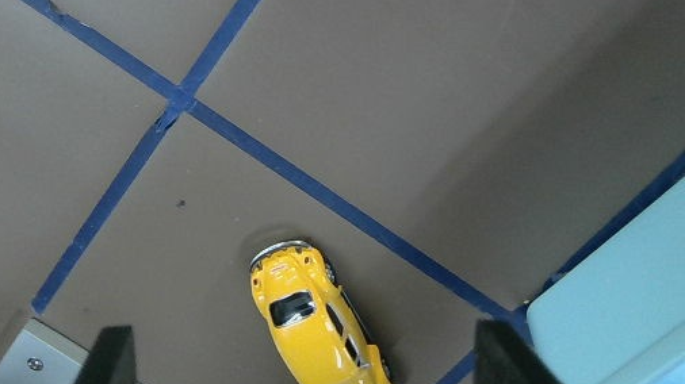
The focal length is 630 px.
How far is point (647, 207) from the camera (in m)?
0.339
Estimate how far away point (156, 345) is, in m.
0.412
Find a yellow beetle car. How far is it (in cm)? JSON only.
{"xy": [320, 334], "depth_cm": 34.4}
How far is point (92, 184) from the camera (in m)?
0.380
